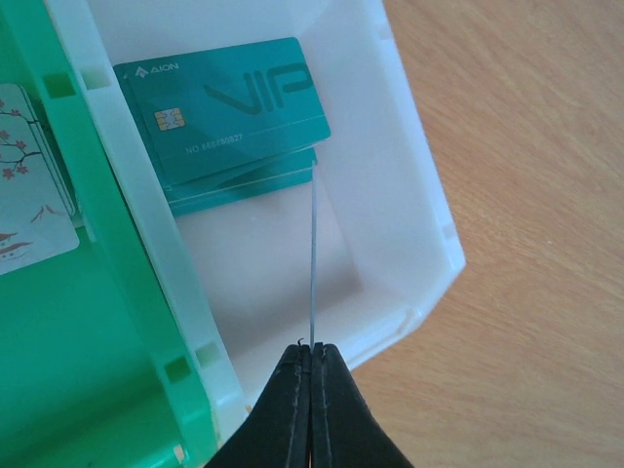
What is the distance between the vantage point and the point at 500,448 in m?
0.281

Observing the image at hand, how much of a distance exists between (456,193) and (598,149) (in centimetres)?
19.4

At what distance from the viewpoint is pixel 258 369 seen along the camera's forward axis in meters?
0.178

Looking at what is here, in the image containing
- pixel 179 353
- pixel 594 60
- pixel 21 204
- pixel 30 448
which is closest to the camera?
pixel 179 353

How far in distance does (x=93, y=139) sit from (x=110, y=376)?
11.8cm

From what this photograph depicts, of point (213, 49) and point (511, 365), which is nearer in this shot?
point (213, 49)

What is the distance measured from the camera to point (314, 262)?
221mm

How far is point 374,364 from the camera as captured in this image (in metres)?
0.239

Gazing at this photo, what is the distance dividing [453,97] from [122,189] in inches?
9.86

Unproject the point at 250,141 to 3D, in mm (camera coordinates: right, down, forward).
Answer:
(-28, -42, 180)

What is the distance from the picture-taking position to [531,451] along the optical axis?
0.296 m

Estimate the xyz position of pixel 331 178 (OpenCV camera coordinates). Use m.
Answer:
(0.013, -0.030, 0.221)

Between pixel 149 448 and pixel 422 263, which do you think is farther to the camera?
pixel 422 263

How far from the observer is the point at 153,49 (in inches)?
6.11

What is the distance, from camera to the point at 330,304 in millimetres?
225

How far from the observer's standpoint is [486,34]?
11.85 inches

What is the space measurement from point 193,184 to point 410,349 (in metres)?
0.175

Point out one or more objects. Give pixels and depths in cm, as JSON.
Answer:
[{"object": "white patterned card", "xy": [24, 185], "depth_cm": 14.1}, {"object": "green compartment tray", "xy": [89, 370], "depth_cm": 17.1}, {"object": "thin credit card", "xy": [313, 254], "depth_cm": 22.1}, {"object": "white bin", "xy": [409, 194], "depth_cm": 17.1}]
